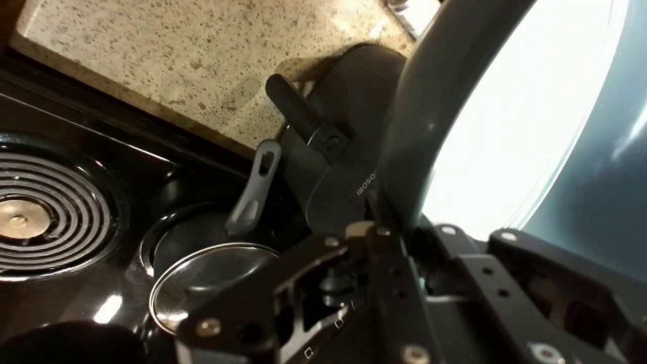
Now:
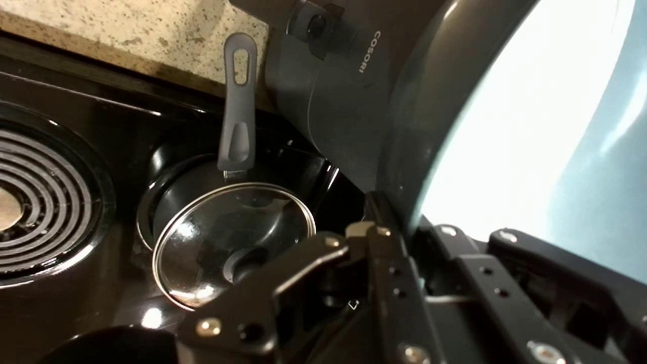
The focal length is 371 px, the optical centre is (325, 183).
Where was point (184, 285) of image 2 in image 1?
[167, 310]
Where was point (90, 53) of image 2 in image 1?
[140, 106]
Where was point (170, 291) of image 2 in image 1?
[158, 315]
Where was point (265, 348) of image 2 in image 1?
on the gripper
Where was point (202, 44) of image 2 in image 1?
[234, 112]
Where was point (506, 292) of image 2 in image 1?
on the gripper
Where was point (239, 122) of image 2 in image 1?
[253, 200]
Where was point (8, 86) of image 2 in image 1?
[71, 132]
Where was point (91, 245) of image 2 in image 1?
[95, 259]
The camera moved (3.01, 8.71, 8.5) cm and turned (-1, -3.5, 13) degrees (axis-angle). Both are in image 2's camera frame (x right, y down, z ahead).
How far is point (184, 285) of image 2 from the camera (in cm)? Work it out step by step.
Match in image 1: (167, 310)
Lens distortion: small
With the camera's turn undone = (167, 310) rotated by (1, 3.5, -13) degrees = (225, 329)
Parallax in y = 329 − 285 = 44 px
Pixels from centre = 329 − 183 = 146 px
Depth = (focal length × move down − pixels from centre × move ahead) / parallax = (371 × 8.71 − 146 × 8.5) / 44 = (3231.41 − 1241) / 44 = 1990.41 / 44 = 45.2 cm
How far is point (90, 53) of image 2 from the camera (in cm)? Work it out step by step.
Match in image 1: (140, 106)
Lens distortion: small
With the camera's turn undone = (140, 106) rotated by (1, 3.5, -13) degrees = (154, 142)
Parallax in y = 142 − 53 = 89 px
Pixels from centre = 142 − 183 = -41 px
Depth = (focal length × move down − pixels from centre × move ahead) / parallax = (371 × 8.71 − (-41) × 8.5) / 89 = (3231.41 − (-348.5)) / 89 = 3579.91 / 89 = 40.2 cm
